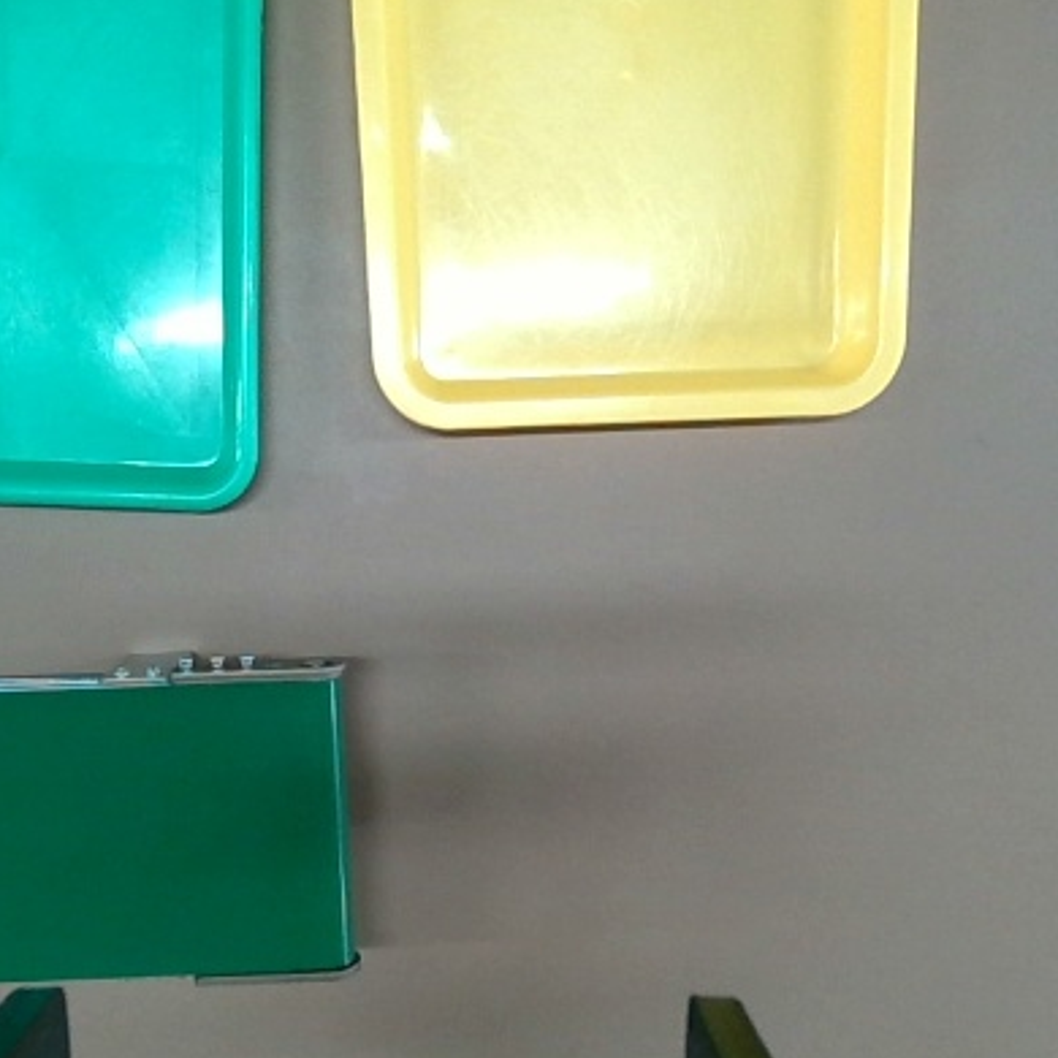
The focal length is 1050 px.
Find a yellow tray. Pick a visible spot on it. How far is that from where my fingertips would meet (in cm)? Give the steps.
Where the fingertips would meet: pixel (388, 1021), depth ≈ 16.4 cm
Yellow tray: pixel (641, 188), depth ≈ 52.7 cm
Ahead = object depth - fingertip depth = 52.7 - 16.4 = 36.3 cm
Right of the fingertips ≈ 10.4 cm
Down from the fingertips ≈ -28.7 cm
Straight-line distance = sqrt(ahead^2 + right^2 + down^2) = sqrt(36.3^2 + 10.4^2 + (-28.7)^2) = 47.4 cm
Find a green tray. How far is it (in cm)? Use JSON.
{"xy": [66, 826], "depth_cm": 50.8}
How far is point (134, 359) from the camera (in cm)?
53.5
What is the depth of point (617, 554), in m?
0.56
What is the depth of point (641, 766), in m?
0.58
